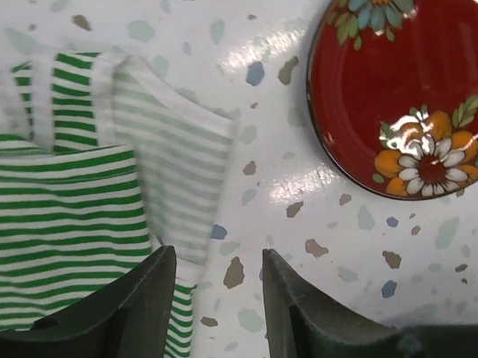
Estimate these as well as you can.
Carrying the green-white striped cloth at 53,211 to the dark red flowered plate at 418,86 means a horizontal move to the right in the frame.
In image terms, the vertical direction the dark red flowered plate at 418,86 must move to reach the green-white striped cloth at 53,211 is down.
